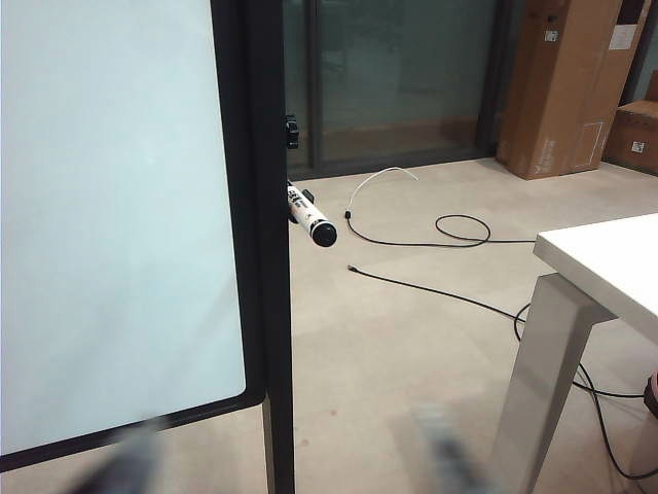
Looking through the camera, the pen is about 28.7 centimetres away.
